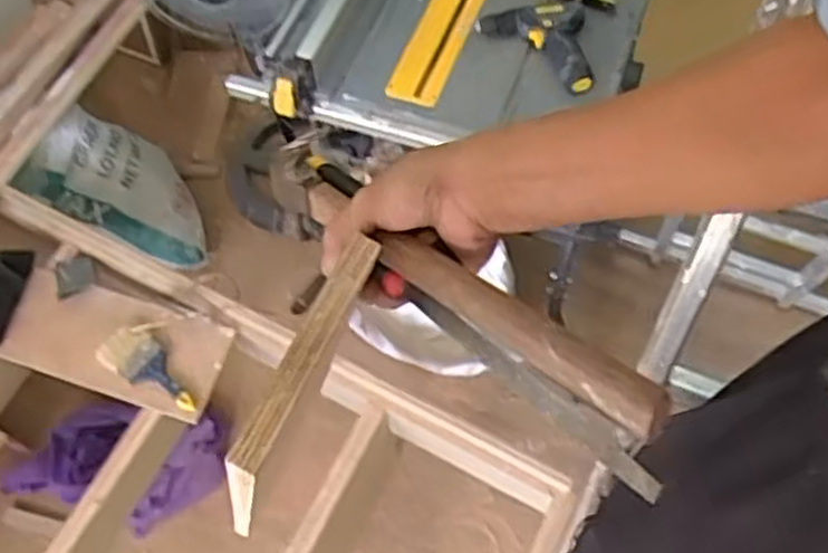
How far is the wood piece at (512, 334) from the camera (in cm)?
46.9
